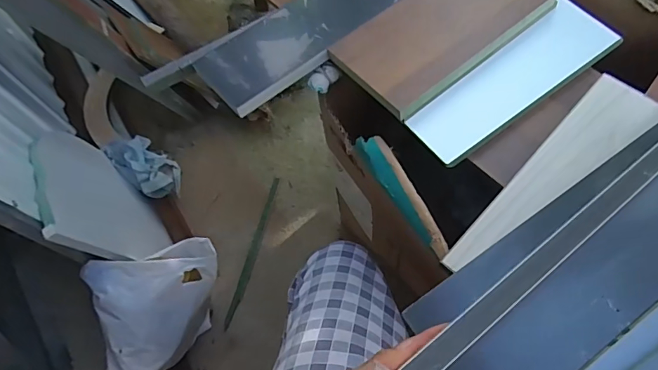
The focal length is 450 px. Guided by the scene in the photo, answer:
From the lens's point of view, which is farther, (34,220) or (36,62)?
(36,62)

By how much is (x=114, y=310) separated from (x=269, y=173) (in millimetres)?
490

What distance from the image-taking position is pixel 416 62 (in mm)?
541

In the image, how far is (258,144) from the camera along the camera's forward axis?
124.0 centimetres

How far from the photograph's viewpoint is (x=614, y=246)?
0.372m

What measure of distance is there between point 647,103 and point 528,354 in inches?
12.76

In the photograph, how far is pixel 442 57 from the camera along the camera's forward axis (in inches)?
21.27

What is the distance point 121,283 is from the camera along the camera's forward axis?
2.746 feet

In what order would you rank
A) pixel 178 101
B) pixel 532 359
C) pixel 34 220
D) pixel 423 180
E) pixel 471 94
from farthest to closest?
pixel 178 101 → pixel 423 180 → pixel 34 220 → pixel 471 94 → pixel 532 359

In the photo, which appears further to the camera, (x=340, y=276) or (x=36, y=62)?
(x=36, y=62)

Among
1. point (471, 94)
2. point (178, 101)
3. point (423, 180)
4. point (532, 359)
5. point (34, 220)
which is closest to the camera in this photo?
point (532, 359)

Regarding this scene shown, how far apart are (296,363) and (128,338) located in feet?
1.631

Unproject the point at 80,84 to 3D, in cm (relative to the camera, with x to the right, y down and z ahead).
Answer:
(-67.7, -27.6, 140.5)

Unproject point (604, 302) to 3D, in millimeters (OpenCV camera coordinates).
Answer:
(242, 103, 353)

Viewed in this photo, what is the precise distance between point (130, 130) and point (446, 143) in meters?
0.981

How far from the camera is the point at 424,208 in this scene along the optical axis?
46.4cm

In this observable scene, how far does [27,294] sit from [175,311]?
1.840 ft

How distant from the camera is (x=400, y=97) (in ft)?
1.688

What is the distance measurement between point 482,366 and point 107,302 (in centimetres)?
69.7

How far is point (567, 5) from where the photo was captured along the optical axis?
1.833 ft

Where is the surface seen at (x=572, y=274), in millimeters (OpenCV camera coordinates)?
(222, 81, 370)

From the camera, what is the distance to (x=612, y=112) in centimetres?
46.4

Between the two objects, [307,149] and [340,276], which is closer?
[340,276]
